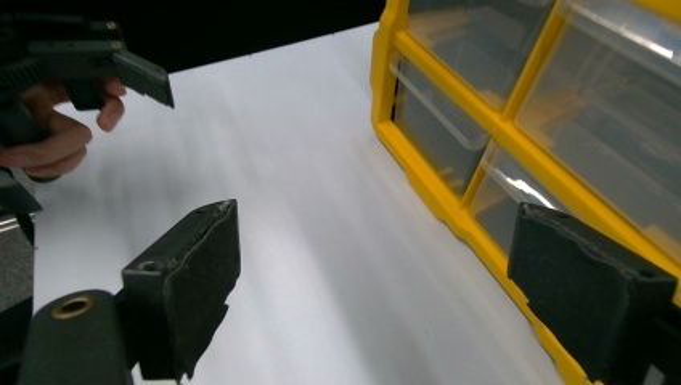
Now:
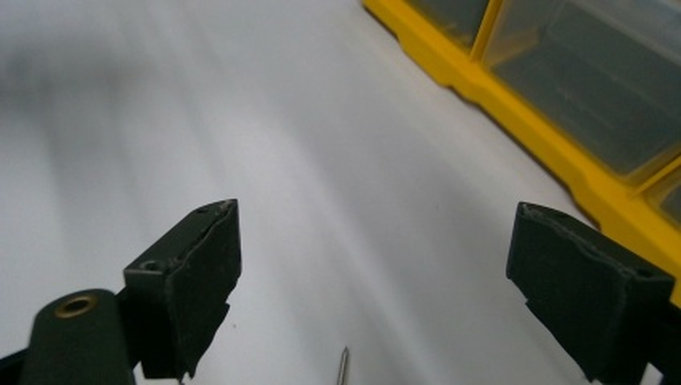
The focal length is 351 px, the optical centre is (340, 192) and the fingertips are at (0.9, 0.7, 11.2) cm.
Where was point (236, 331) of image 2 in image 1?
out of view
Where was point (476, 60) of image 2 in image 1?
[465, 207]
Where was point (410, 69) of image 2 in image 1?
[413, 199]
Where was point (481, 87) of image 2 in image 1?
[467, 231]
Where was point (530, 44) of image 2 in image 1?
[506, 195]
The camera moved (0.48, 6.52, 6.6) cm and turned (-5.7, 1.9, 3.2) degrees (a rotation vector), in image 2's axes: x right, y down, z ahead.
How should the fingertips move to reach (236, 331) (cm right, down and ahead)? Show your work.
Match in image 1: out of view, so can't triangulate
Depth ≈ 17.2 cm
Right of the camera = (x - centre x) · depth / focal length = (236 - 340) · 17.2 / 351 = -5.1 cm
Down from the camera = (y - centre y) · depth / focal length = (331 - 192) · 17.2 / 351 = 6.8 cm
Offset = (right, down, depth) - fingertips = (-5.1, 6.8, 17.2) - (0.9, 0.7, 11.2) = (-6.0, 6.1, 6.0) cm
Between the fingers? no
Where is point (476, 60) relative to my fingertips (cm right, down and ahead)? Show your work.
Match in image 1: (465, 207)
Lens distortion: small
Without the rotation = (465, 207) rotated by (5.7, -1.9, -3.2) degrees = (452, 165)
Parallax in y = 165 - 60 = 105 px
Pixels from centre = 165 - 192 = -27 px
Depth = (focal length · move down - pixels from centre · move ahead) / parallax = (351 · 6.52 - (-27) · 6.6) / 105 = (2288.52 - (-178.2)) / 105 = 2466.72 / 105 = 23.5 cm
Right of the camera = (x - centre x) · depth / focal length = (476 - 340) · 23.5 / 351 = 9.1 cm
Down from the camera = (y - centre y) · depth / focal length = (60 - 192) · 23.5 / 351 = -8.8 cm
Offset = (right, down, depth) - fingertips = (9.1, -8.8, 23.5) - (0.9, 0.7, 11.2) = (8.2, -9.5, 12.3) cm
Between the fingers? no
